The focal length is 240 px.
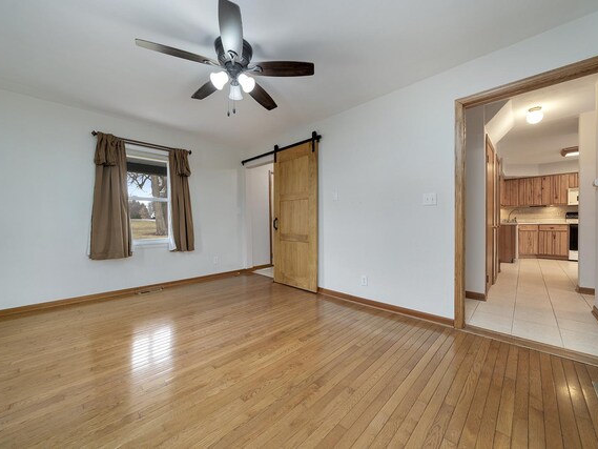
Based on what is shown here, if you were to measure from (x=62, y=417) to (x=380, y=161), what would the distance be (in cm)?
325

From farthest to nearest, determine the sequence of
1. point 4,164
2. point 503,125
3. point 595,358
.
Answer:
point 503,125 → point 4,164 → point 595,358

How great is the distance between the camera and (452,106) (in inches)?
90.1

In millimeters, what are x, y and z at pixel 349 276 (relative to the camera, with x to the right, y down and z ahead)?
(679, 685, 3188)

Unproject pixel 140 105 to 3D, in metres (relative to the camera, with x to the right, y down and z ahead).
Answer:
(-2.03, -1.53, 3.20)

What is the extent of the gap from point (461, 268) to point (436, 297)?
0.39m

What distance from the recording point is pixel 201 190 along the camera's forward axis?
4.48 metres

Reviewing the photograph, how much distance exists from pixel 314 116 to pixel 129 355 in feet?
11.0

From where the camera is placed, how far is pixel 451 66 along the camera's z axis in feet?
7.46

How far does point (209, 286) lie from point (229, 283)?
0.33 m

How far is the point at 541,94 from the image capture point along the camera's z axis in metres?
2.77

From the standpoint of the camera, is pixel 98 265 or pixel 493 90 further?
pixel 98 265

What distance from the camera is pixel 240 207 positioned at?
198 inches

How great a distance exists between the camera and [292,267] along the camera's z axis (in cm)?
392

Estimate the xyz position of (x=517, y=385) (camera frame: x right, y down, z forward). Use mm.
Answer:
(1389, 1020, 1485)

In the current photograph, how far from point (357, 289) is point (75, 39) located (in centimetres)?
363

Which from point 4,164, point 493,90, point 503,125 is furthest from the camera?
point 503,125

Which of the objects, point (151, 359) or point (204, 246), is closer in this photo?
point (151, 359)

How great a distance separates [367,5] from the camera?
5.40 ft

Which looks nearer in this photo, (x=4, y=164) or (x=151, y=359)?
(x=151, y=359)

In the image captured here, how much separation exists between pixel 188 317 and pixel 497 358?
9.53 feet

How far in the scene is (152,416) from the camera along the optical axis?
135cm

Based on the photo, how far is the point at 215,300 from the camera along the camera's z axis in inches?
131
